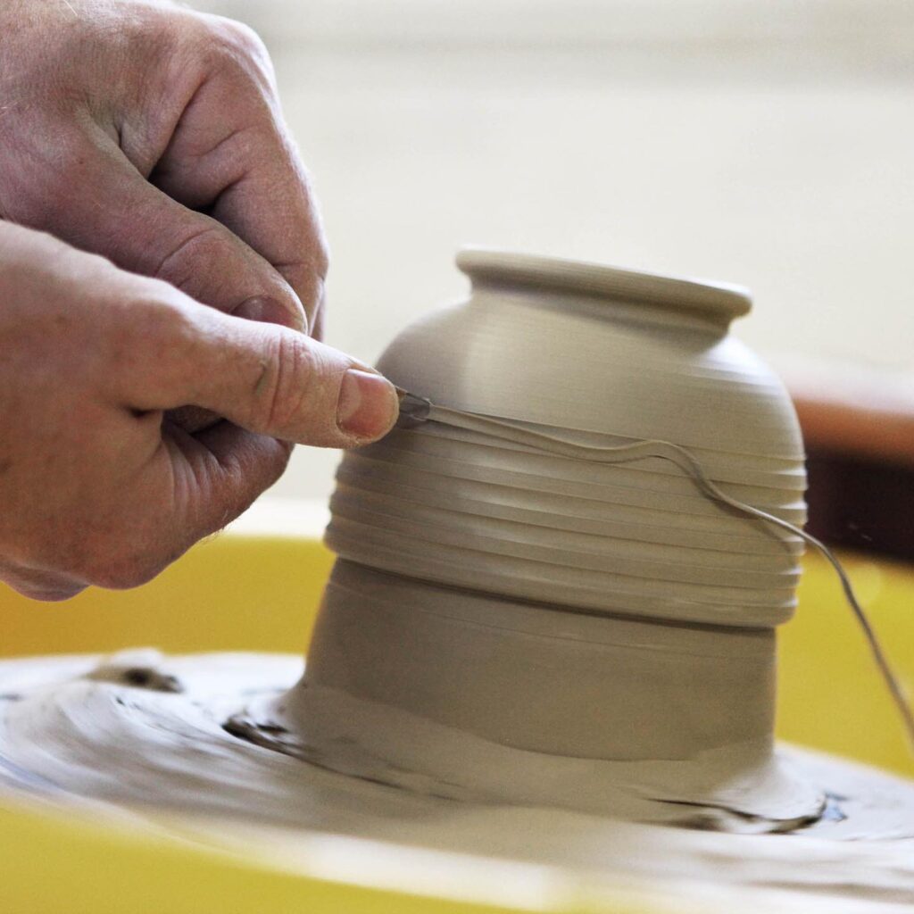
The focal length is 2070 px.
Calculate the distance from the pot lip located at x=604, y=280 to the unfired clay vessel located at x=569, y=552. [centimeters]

Roughly 6.5 cm.

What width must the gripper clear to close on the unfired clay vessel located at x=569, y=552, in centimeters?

Roughly 10.7 cm.

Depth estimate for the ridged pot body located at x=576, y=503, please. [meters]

Roughly 0.464 m.

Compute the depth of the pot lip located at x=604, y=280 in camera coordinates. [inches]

Roughly 18.8 in.

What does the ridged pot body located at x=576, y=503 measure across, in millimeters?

Roughly 105 mm.

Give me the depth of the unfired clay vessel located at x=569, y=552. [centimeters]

Roughly 46.2 cm.

